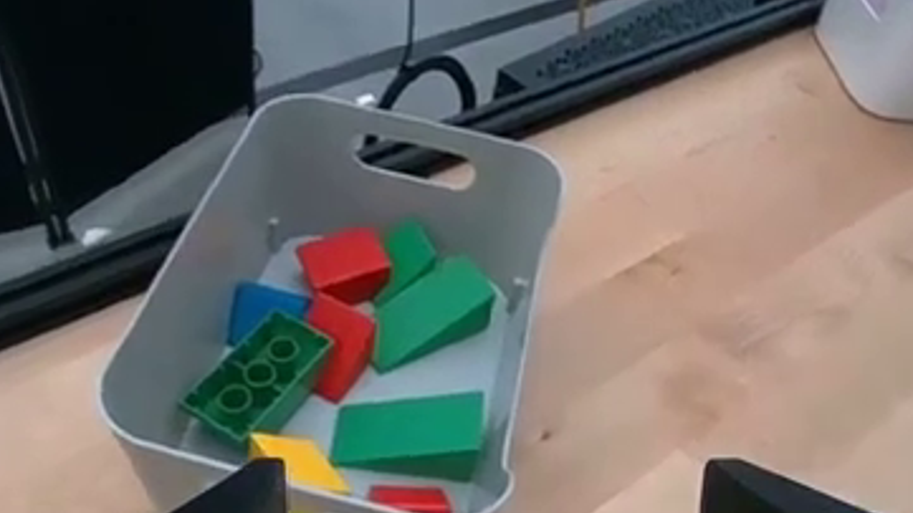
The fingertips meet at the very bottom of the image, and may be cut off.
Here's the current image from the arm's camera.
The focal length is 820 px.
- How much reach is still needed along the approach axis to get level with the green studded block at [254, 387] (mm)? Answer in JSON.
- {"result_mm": 224}
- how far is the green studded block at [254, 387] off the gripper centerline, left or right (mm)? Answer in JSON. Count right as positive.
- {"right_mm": -79}
